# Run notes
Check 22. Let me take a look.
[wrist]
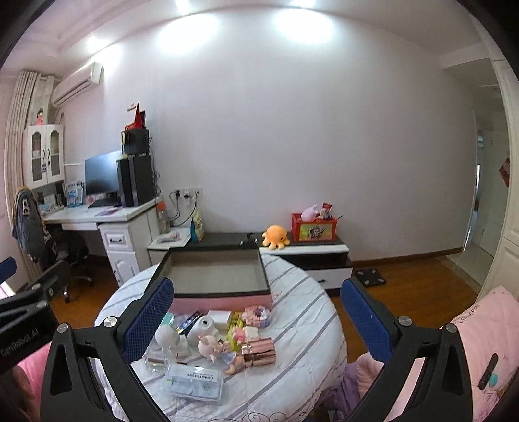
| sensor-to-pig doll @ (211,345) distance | 0.9 feet. |
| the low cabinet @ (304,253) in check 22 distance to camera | 4.3 feet. |
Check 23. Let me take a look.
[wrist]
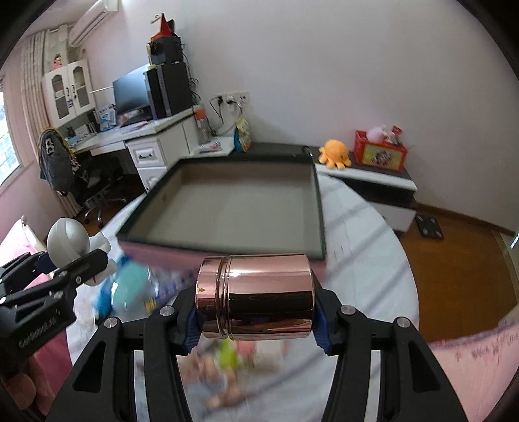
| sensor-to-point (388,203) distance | 3.2 feet. |
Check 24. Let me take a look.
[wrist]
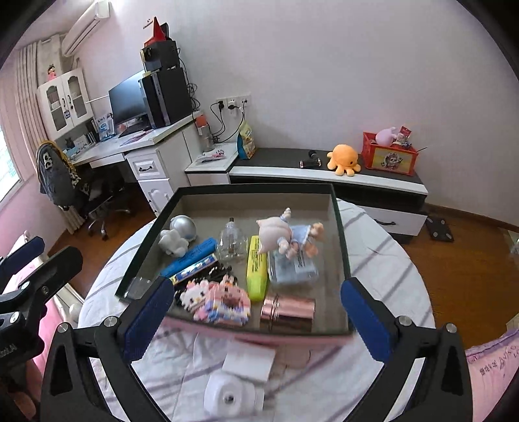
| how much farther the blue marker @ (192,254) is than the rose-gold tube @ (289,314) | 0.4 feet. |
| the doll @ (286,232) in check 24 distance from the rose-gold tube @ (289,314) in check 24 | 0.3 feet. |
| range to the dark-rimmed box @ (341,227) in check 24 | 0.8 feet. |
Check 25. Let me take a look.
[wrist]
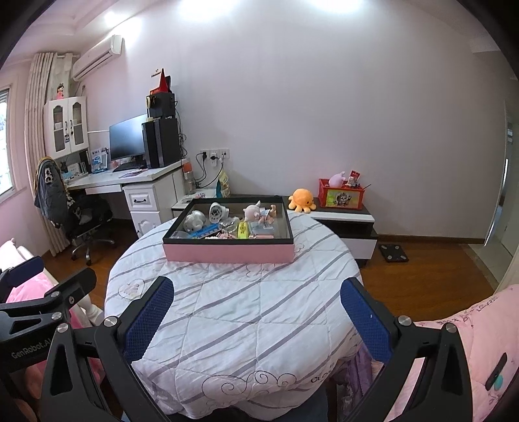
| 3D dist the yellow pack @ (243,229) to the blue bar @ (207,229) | 0.3 feet. |
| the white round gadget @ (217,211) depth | 1.9 feet. |
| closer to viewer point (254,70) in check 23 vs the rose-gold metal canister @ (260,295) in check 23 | The rose-gold metal canister @ (260,295) in check 23. |
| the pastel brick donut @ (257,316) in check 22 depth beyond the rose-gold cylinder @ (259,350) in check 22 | 0.3 feet. |
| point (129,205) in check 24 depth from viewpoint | 5.9 feet. |
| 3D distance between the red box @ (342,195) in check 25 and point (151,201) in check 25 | 4.4 feet. |
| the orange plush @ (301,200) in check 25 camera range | 4.3 feet. |
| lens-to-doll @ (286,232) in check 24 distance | 0.7 feet. |
